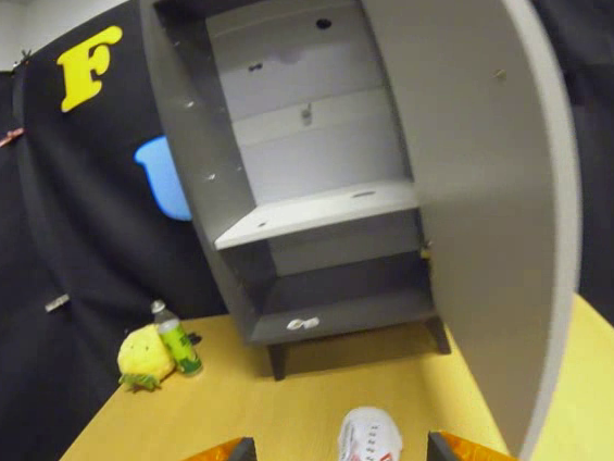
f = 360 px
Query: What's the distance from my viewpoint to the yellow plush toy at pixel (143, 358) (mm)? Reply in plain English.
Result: 680mm or so.
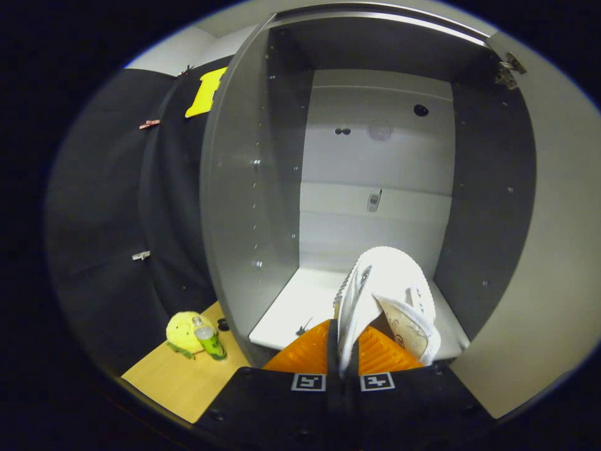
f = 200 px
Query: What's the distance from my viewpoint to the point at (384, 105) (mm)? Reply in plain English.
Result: 358mm or so.
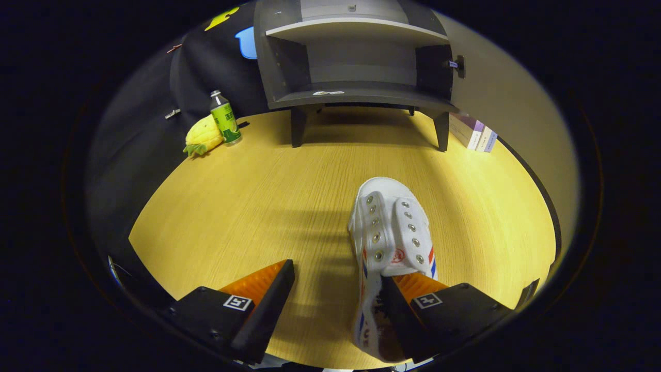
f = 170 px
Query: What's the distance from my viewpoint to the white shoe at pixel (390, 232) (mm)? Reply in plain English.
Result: 122mm or so.
